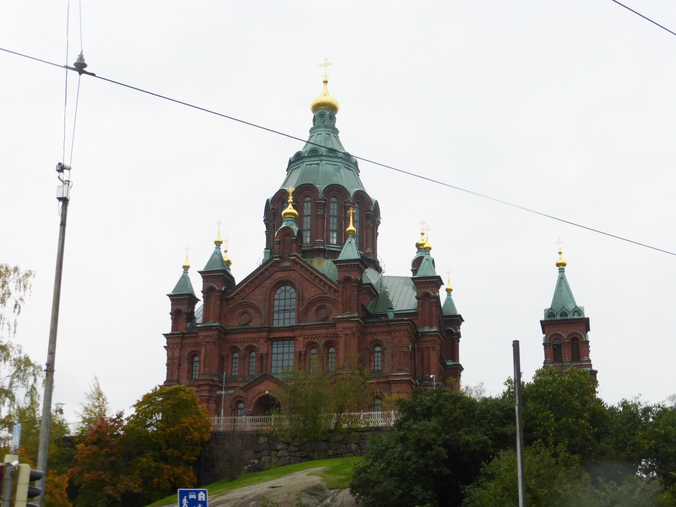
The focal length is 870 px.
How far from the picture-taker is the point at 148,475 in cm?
4209

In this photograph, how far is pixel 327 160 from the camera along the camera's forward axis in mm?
68750

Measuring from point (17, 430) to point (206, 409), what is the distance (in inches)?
1358

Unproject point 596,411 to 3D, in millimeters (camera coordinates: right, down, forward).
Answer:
(10806, 6586, 36156)

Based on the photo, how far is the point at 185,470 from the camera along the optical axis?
43625 mm

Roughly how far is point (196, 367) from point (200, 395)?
4122mm

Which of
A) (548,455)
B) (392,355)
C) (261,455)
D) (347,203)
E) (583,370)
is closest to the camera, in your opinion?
(548,455)

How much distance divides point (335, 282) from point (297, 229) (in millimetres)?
5578

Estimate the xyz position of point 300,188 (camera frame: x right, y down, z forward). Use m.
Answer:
(-2.86, -4.99, 66.62)

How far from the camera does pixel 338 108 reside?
7412 centimetres

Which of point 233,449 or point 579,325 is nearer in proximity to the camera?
point 233,449

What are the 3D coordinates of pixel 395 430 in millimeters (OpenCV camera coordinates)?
(2552, 7907, 38562)

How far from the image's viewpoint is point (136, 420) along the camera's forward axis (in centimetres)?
4362

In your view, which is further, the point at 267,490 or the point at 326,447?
the point at 326,447

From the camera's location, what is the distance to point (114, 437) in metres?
43.1

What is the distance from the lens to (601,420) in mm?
36156

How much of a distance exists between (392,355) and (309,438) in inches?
464

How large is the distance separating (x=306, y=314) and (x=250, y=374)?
18.1ft

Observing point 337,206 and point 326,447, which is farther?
point 337,206

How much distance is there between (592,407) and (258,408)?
81.0 feet

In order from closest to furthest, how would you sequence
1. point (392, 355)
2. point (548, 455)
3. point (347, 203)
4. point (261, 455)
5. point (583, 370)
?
1. point (548, 455)
2. point (583, 370)
3. point (261, 455)
4. point (392, 355)
5. point (347, 203)

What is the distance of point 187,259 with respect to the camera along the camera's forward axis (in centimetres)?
6494

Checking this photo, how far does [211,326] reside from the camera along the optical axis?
190 feet
